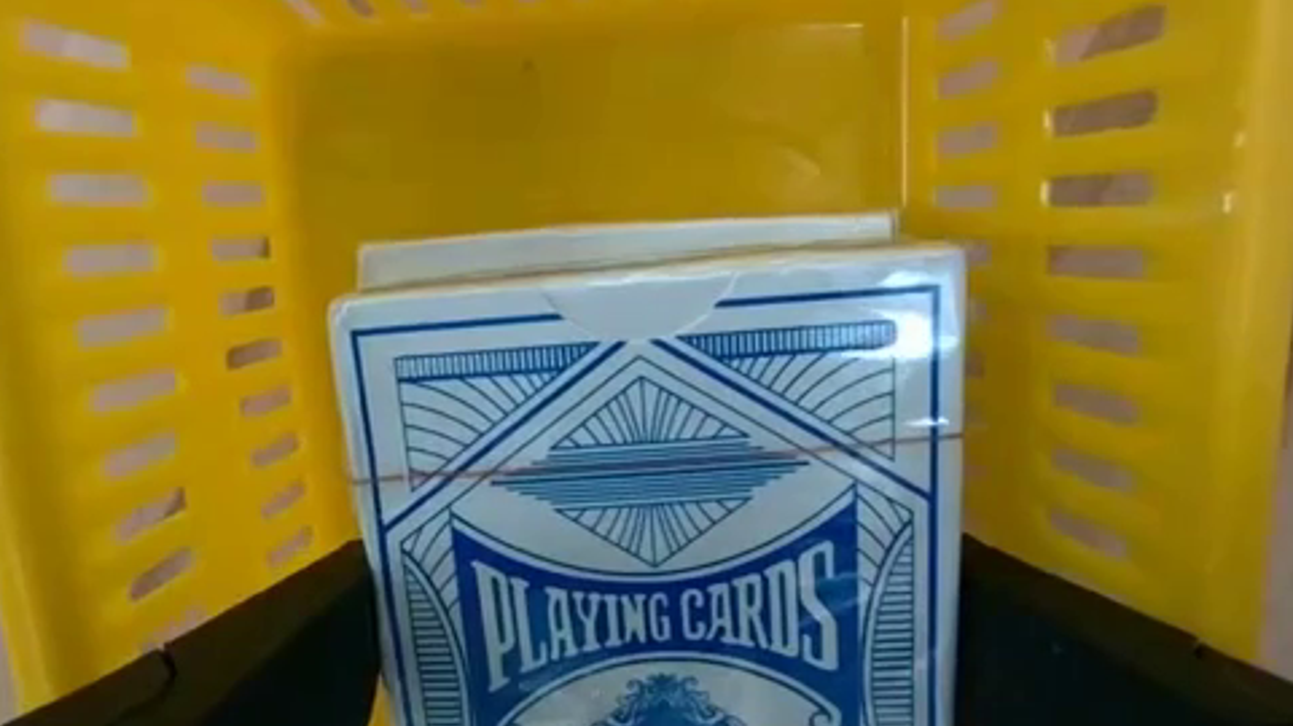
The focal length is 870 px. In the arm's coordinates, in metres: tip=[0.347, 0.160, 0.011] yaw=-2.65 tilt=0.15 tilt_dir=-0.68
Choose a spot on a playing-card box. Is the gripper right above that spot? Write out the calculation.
Playing-card box: at (659, 598)
Spot straight below the gripper: (650, 571)
Gap right in the image ≈ 0.001 m
Gap up in the image ≈ 0.005 m (as if seen from straight overhead; perspective puts the point's pixel below the landing spot)
Image right, in the arm's axes = (cos(yaw), sin(yaw)) = (cos(-2.65), sin(-2.65)) = (-0.882, -0.472)
Image up, in the arm's axes = (-sin(yaw), cos(yaw)) = (0.472, -0.882)
Move = gap right * image right + gap up * image up = 0.001 * (-0.882, -0.472) + 0.005 * (0.472, -0.882) = (0.001, -0.005) m
Target = tip + move = (0.347, 0.160) + (0.001, -0.005) = (0.348, 0.155) m
Length of the move = sqrt(0.001^2 + (-0.005)^2) = 0.005 m
Lined up (within 0.02 m)? 0.005 < 0.02, so yes
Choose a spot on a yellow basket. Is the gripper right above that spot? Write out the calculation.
Yellow basket: at (106, 332)
Spot straight below the gripper: (650, 571)
Gap right in the image ≈ -0.058 m
Gap up in the image ≈ 0.032 m
Image right, in the arm's axes = (cos(yaw), sin(yaw)) = (cos(-2.65), sin(-2.65)) = (-0.882, -0.472)
Image up, in the arm's axes = (-sin(yaw), cos(yaw)) = (0.472, -0.882)
Move = gap right * image right + gap up * image up = -0.058 * (-0.882, -0.472) + 0.032 * (0.472, -0.882) = (0.066, -0.001) m
Target = tip + move = (0.347, 0.160) + (0.066, -0.001) = (0.413, 0.159) m
Length of the move = sqrt(0.066^2 + (-0.001)^2) = 0.066 m
Lined up (within 0.02 m)? 0.066 >= 0.02, so no
